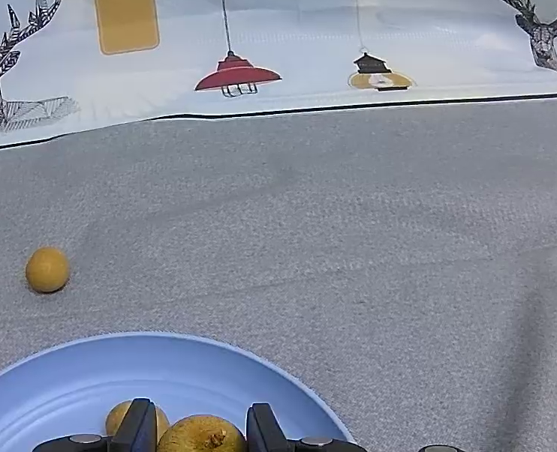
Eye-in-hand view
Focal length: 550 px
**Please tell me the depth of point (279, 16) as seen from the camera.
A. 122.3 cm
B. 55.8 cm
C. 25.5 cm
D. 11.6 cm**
B. 55.8 cm

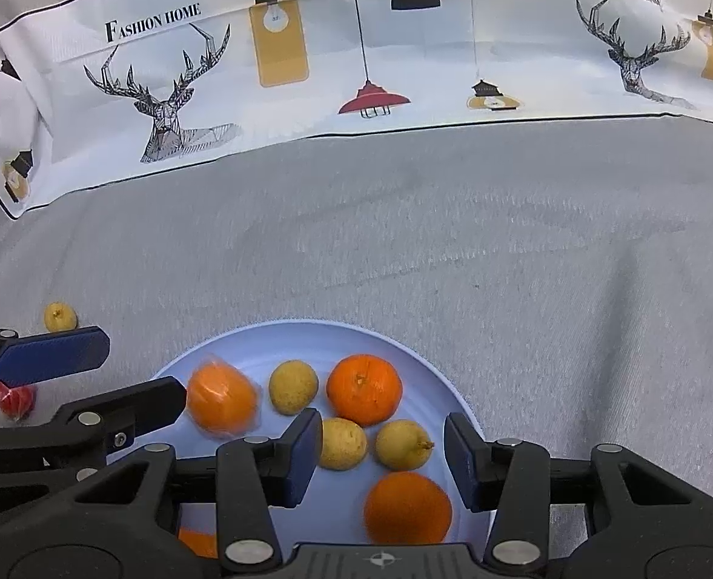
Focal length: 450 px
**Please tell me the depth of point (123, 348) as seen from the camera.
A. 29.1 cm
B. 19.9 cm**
A. 29.1 cm

